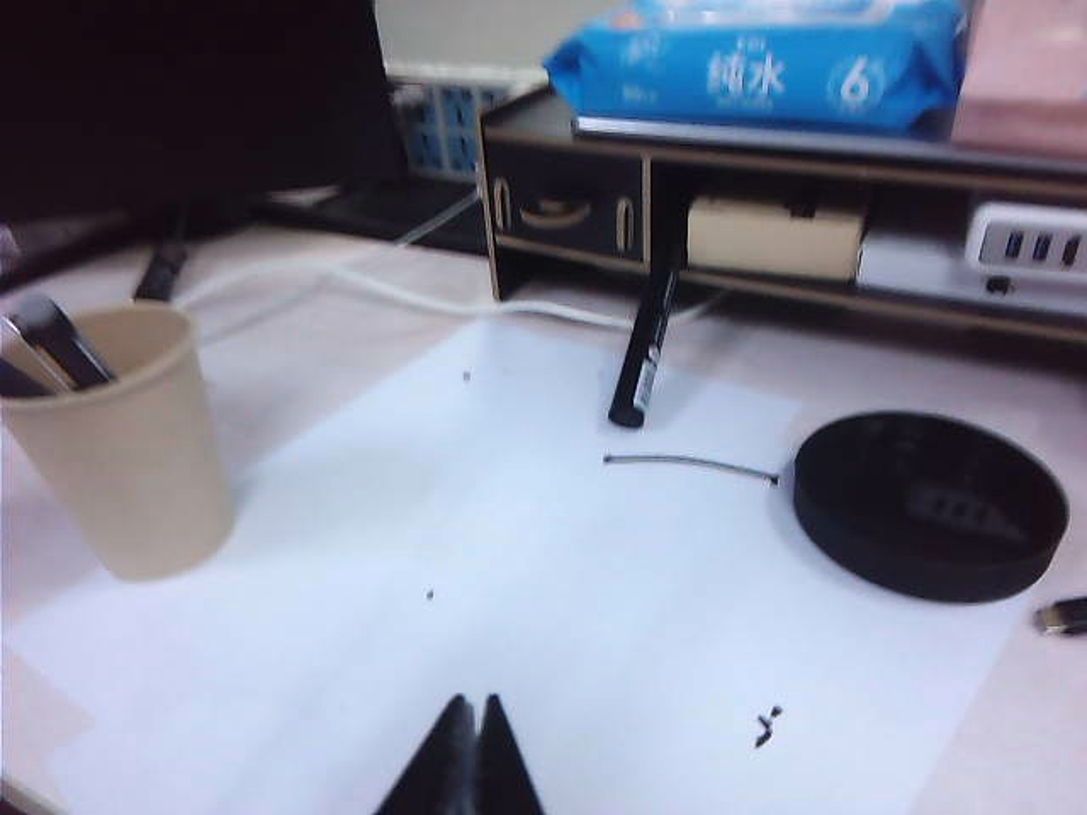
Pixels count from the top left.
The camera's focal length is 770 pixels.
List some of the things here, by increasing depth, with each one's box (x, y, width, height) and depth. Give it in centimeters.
1. black marker: [8, 294, 107, 95], 22.7 cm
2. black pen: [0, 358, 51, 39], 26.6 cm
3. white paper sheet: [8, 323, 1014, 492], 27.5 cm
4. beige cup: [0, 302, 233, 277], 27.9 cm
5. pink box: [951, 0, 136, 158], 31.3 cm
6. black round container: [793, 413, 275, 190], 31.7 cm
7. white power strip: [965, 202, 122, 85], 35.3 cm
8. blue wipes package: [545, 0, 418, 131], 35.5 cm
9. black marker: [608, 263, 70, 165], 37.1 cm
10. white power strip: [858, 224, 229, 94], 39.5 cm
11. beige box: [688, 197, 177, 85], 41.8 cm

